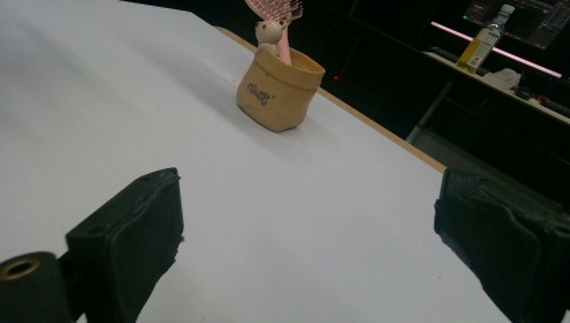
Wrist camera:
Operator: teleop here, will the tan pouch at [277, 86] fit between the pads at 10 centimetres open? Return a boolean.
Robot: true
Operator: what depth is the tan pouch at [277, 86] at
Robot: It's 30.5 centimetres away.
